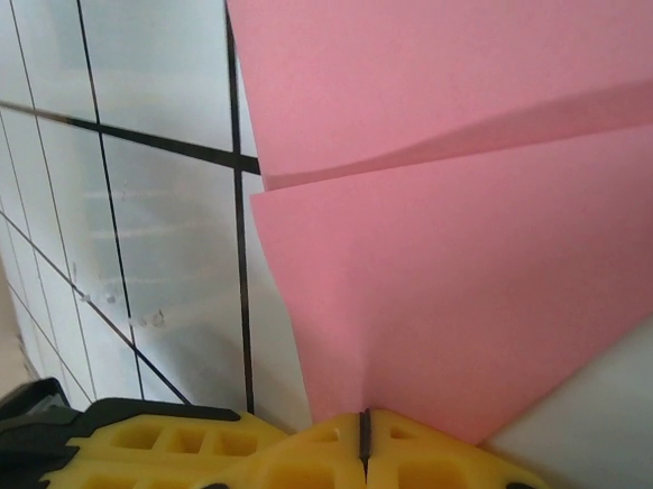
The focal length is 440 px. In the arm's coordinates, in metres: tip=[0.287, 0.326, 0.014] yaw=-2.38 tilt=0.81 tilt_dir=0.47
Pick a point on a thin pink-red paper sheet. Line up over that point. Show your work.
Thin pink-red paper sheet: at (489, 171)
Spot straight below the gripper: (376, 430)
Offset right in the image ≈ 0.025 m
Offset up in the image ≈ 0.055 m
Image right, in the arm's axes = (cos(yaw), sin(yaw)) = (cos(-2.38), sin(-2.38)) = (-0.724, -0.690)
Image up, in the arm's axes = (-sin(yaw), cos(yaw)) = (0.690, -0.724)
Move = offset right · image right + offset up · image up = 0.025 · (-0.724, -0.690) + 0.055 · (0.690, -0.724) = (0.020, -0.057) m
New position = tip + move = (0.287, 0.326) + (0.020, -0.057) = (0.307, 0.269) m
Length of the move = √(0.020² + (-0.057)²) = 0.060 m
Lined up before moving (within 0.02 m)? 0.060 ≥ 0.02, so no
